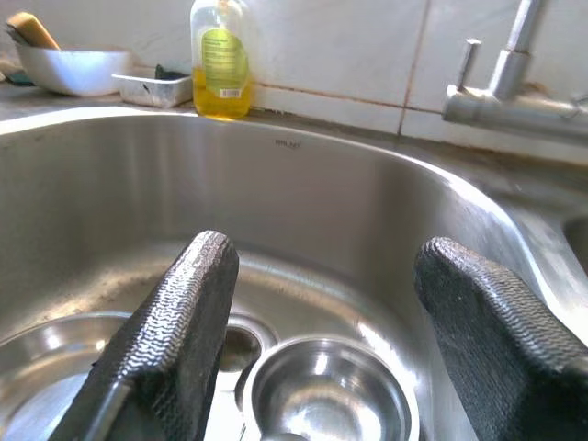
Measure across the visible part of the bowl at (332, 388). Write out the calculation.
Physical size ≈ 13.9 cm
Endpoints: (244, 388), (407, 388)
Size in the image = 407 − 244 = 163 px
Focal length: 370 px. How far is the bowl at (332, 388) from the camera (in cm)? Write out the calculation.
Depth = focal length × physical size / size in the image = 370 × 13.9 / 163 = 31.6 cm
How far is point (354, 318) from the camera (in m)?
0.423
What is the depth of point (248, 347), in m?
0.406
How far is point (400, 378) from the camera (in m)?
0.326
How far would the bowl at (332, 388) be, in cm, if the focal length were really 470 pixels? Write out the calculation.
Depth = focal length × physical size / size in the image = 470 × 13.9 / 163 = 40.1 cm
